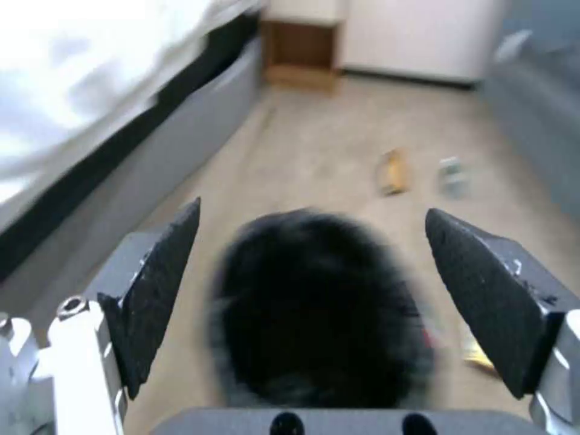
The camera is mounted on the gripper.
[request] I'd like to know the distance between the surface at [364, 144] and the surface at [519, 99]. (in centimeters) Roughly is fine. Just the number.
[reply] 68
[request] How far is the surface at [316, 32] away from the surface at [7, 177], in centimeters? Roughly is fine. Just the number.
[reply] 157
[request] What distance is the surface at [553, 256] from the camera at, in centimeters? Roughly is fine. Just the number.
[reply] 84
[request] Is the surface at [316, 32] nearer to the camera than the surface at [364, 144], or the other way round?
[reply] surface at [364, 144]
